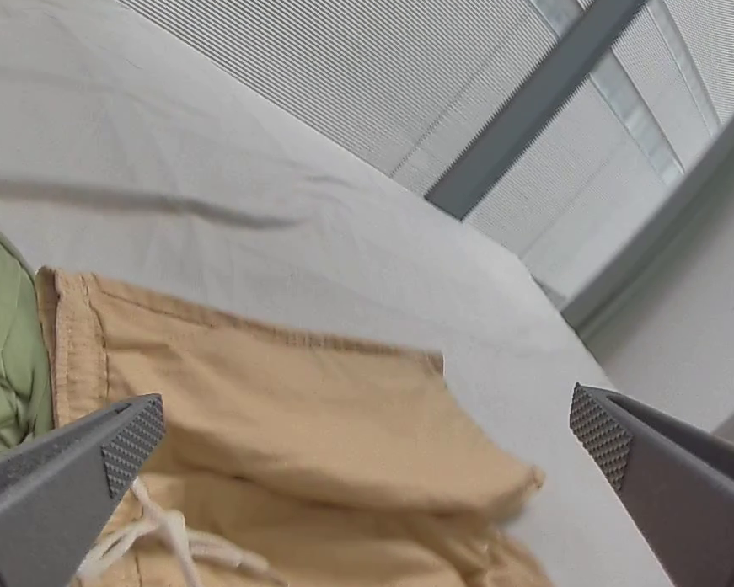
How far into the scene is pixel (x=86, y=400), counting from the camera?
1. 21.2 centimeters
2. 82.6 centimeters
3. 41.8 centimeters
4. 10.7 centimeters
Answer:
1
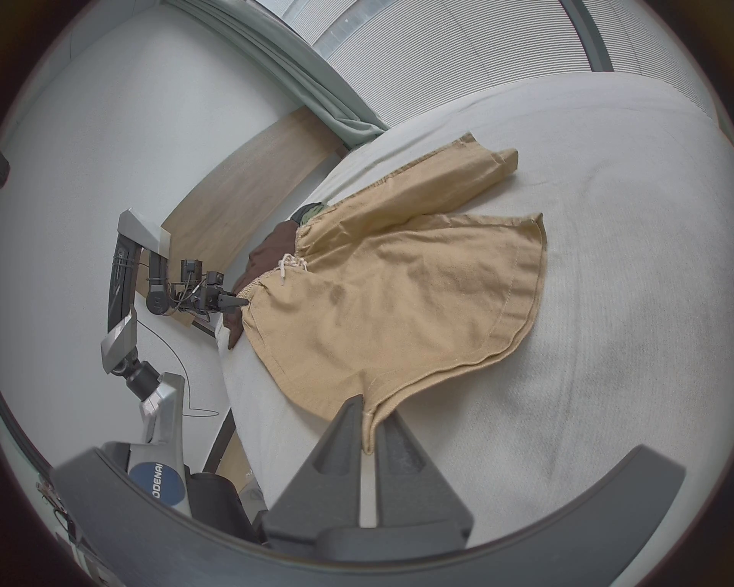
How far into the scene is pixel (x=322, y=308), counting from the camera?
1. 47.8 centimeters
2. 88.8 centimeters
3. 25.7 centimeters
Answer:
3
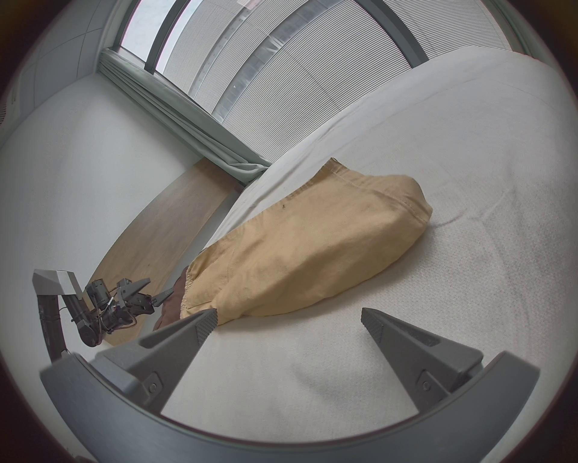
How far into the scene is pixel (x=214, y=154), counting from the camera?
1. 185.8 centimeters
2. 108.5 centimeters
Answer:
2
